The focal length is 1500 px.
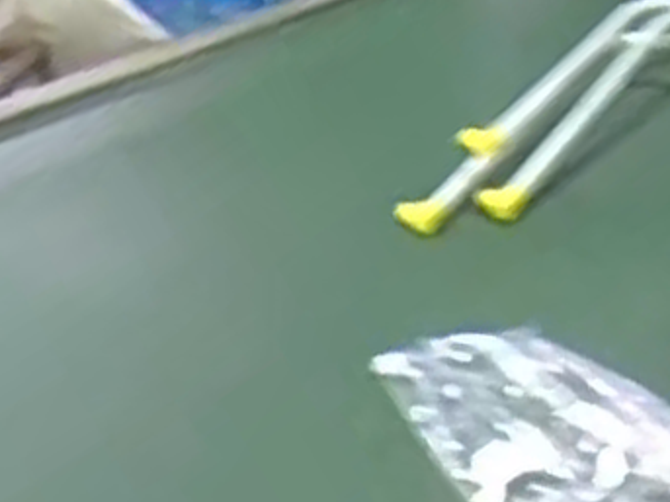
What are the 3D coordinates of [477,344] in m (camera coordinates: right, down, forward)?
(0.108, 0.071, 1.120)

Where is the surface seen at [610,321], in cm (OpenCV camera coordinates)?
(31.1, 7.9, 166.6)

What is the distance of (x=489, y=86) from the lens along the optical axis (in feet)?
7.220

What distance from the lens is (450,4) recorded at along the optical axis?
218.3cm

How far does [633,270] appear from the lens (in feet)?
5.465

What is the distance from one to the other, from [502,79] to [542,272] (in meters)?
0.575

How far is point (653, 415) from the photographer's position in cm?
105.9

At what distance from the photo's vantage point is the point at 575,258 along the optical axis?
1.689 metres

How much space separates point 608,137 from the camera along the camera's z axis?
67.01 inches

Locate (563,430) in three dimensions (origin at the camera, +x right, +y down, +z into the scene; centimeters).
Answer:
(16.0, 12.5, 103.1)

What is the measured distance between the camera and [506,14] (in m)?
2.202

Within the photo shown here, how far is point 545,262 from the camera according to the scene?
1.702m

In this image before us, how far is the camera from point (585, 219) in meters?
1.691

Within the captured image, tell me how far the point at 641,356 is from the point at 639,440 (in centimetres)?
66.2

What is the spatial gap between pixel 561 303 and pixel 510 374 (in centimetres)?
61.2

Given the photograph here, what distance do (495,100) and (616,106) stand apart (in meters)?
0.495

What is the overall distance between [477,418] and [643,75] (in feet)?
2.479
